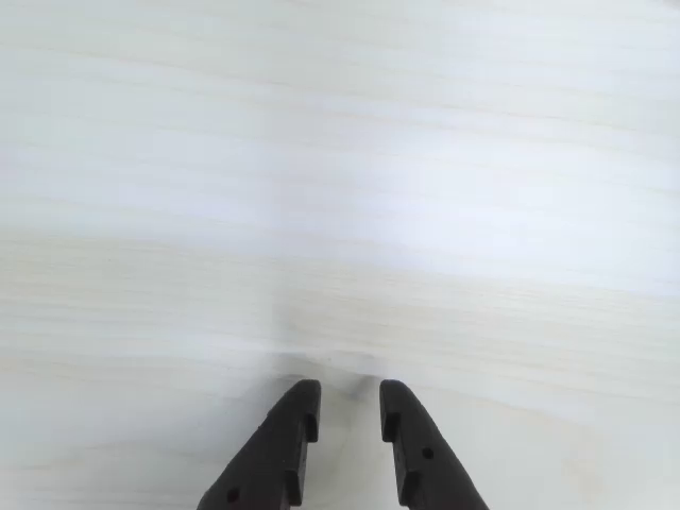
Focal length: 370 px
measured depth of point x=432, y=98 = 0.116 meters.
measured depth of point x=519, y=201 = 0.116 meters.
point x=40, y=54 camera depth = 0.114 meters.
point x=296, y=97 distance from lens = 0.115 meters.
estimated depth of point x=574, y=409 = 0.118 meters.
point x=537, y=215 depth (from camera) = 0.116 meters.
